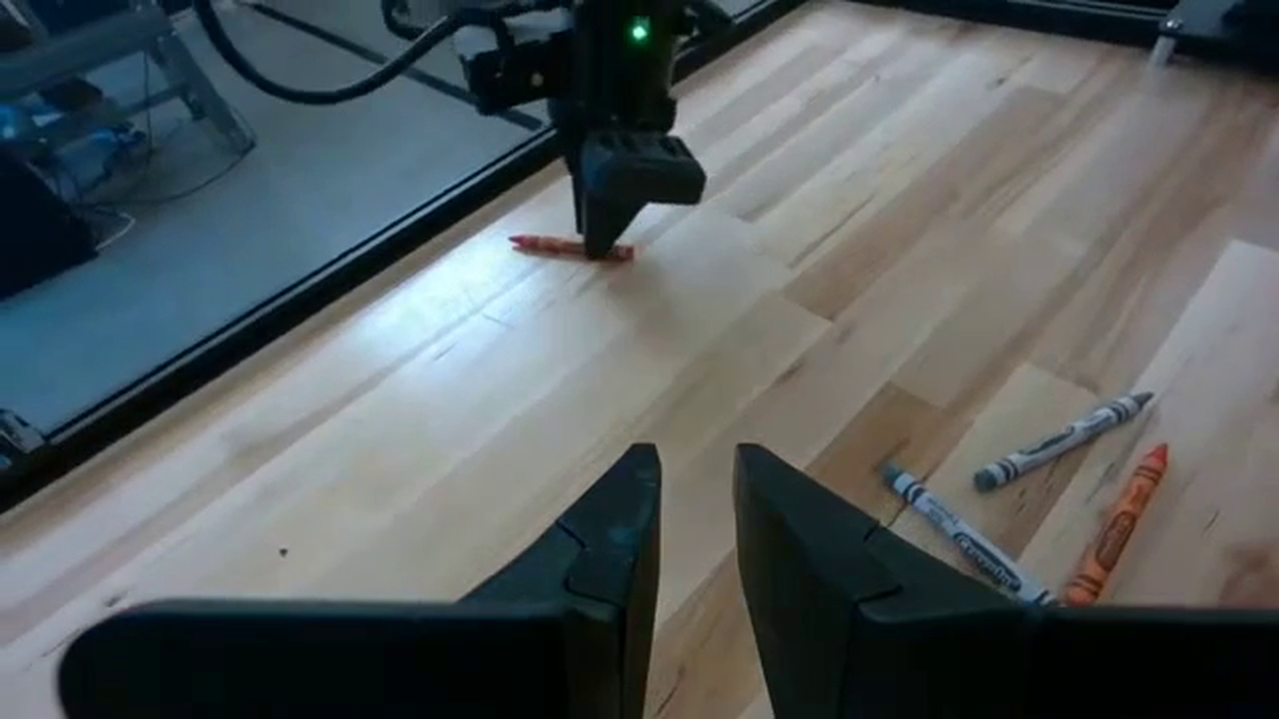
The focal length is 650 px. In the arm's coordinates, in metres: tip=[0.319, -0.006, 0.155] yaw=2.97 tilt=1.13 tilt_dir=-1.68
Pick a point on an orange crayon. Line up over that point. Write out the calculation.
Orange crayon: at (1100, 562)
Spot straight below the gripper: below the image
Gap right in the image ≈ 0.141 m
Gap up in the image ≈ 0.053 m
Image right, in the arm's axes = (cos(yaw), sin(yaw)) = (cos(2.97), sin(2.97)) = (-0.985, 0.171)
Image up, in the arm's axes = (-sin(yaw), cos(yaw)) = (-0.171, -0.985)
Move = gap right × image right + gap up × image up = 0.141 × (-0.985, 0.171) + 0.053 × (-0.171, -0.985) = (-0.148, -0.028) m
Goal = tip + move = (0.319, -0.006) + (-0.148, -0.028) = (0.171, -0.034) m
Distance to move = √((-0.148)² + (-0.028)²) = 0.151 m
Lined up before the move (within 0.02 m)? 0.151 ≥ 0.02, so no
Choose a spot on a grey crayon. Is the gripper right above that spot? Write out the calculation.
Grey crayon: at (1126, 406)
Spot straight below the gripper: below the image
Gap right in the image ≈ 0.184 m
Gap up in the image ≈ 0.122 m
Image right, in the arm's axes = (cos(yaw), sin(yaw)) = (cos(2.97), sin(2.97)) = (-0.985, 0.171)
Image up, in the arm's axes = (-sin(yaw), cos(yaw)) = (-0.171, -0.985)
Move = gap right × image right + gap up × image up = 0.184 × (-0.985, 0.171) + 0.122 × (-0.171, -0.985) = (-0.202, -0.089) m
Goal = tip + move = (0.319, -0.006) + (-0.202, -0.089) = (0.117, -0.095) m
Distance to move = √((-0.202)² + (-0.089)²) = 0.221 m
Lined up (within 0.02 m)? 0.221 ≥ 0.02, so no
